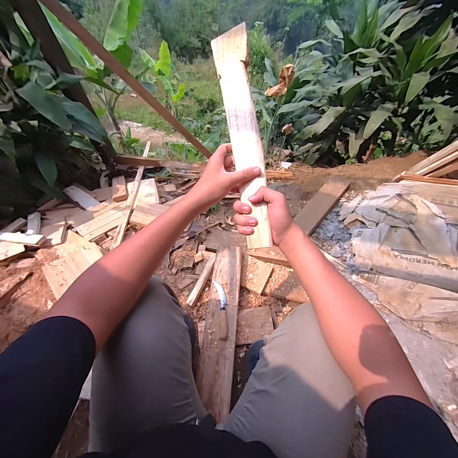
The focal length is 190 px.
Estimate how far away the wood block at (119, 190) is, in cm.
129.3
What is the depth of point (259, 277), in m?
0.827
